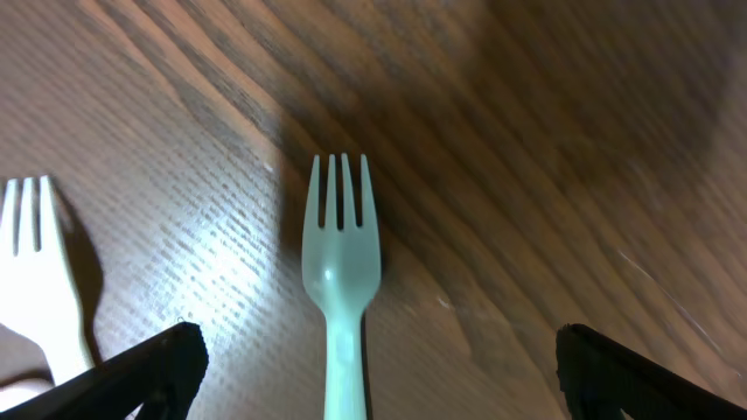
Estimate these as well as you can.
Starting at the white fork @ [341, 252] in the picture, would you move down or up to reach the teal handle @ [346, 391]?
Down
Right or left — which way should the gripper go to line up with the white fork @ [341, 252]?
Left
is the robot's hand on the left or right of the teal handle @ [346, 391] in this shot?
Right
